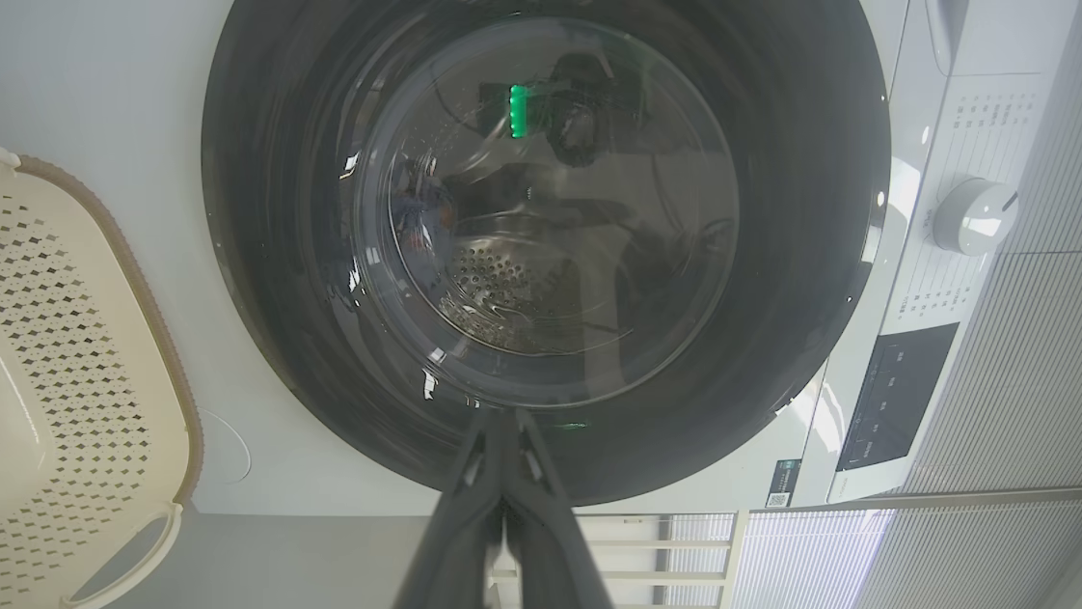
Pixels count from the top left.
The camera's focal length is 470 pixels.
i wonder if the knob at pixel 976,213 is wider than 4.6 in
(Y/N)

N

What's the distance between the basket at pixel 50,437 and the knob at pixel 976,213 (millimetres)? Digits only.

760

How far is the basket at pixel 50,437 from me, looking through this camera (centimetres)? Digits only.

39.5

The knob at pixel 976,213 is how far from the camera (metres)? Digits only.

0.317

